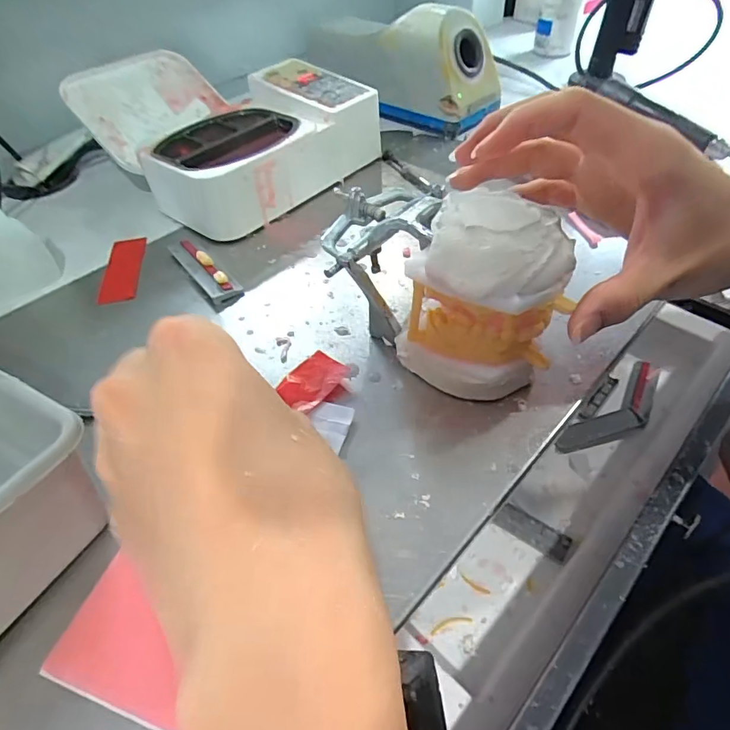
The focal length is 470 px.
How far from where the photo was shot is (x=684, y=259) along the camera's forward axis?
210 millimetres

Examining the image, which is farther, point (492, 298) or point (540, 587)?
point (540, 587)

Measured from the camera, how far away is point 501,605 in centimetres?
34.4

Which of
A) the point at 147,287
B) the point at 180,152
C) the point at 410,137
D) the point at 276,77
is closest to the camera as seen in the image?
the point at 147,287

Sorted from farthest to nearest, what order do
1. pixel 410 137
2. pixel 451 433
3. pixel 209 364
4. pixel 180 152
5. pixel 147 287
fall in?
pixel 410 137 > pixel 180 152 > pixel 147 287 > pixel 451 433 > pixel 209 364

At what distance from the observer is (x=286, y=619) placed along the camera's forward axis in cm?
9.9

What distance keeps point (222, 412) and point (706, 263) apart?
21.7 cm

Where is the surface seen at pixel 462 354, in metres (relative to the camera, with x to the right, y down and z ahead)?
(0.050, -0.005, 0.242)

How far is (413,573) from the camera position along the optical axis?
0.199 metres

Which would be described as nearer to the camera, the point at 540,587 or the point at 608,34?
the point at 540,587

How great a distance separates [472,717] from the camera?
27.4cm

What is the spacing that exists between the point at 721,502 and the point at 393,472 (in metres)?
0.416

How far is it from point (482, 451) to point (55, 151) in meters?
0.480

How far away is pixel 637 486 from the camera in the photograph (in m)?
0.368

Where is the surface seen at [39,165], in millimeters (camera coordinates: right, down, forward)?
(-304, -186, 440)

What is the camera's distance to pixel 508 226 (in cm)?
20.2

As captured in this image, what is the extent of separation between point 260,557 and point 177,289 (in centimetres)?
26.4

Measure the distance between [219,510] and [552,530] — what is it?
0.334 meters

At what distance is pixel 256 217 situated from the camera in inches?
14.74

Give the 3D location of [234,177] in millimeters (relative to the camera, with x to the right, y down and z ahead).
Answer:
(-95, -136, 343)

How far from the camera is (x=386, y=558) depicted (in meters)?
0.203

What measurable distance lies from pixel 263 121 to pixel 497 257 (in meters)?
0.303

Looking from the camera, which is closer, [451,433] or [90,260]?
[451,433]
